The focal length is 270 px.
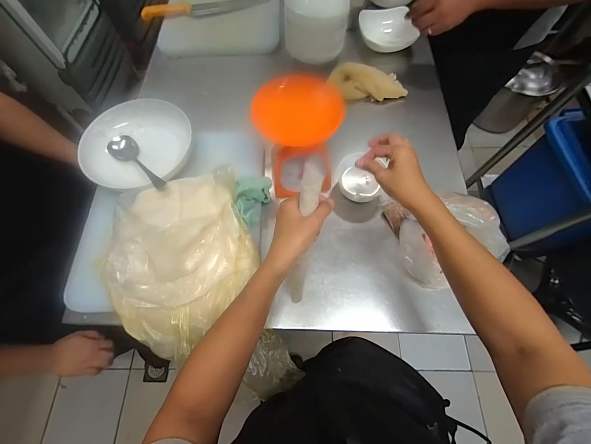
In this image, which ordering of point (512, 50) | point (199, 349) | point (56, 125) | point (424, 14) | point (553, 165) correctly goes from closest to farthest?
1. point (199, 349)
2. point (424, 14)
3. point (512, 50)
4. point (553, 165)
5. point (56, 125)

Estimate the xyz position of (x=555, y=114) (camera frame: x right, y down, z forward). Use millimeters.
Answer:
(927, -382, 975)

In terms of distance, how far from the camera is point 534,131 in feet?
3.428

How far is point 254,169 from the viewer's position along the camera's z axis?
0.592 metres

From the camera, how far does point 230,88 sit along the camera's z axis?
75.6 centimetres

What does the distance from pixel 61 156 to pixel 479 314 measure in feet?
3.042

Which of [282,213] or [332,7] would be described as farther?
[332,7]

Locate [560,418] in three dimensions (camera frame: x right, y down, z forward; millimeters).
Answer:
(216, 160, 222)

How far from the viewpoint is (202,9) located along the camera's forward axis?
79.8 cm

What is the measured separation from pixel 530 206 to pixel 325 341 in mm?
1071

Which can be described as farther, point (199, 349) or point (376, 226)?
point (376, 226)

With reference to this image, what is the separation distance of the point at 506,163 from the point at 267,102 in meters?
1.227

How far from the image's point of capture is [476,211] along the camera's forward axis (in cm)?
47.3

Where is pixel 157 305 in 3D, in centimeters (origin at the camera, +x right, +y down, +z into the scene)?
(-22.4, 13.5, 44.3)

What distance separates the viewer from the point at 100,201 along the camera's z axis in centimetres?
55.3

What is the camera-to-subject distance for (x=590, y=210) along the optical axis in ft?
2.790

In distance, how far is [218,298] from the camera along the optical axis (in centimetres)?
45.0

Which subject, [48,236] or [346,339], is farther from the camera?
[48,236]

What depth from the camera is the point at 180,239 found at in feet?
1.506

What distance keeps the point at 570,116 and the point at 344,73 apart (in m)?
0.849

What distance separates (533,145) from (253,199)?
116.0cm

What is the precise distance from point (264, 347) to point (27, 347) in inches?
23.27

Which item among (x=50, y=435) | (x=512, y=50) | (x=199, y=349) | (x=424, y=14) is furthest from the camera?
(x=50, y=435)
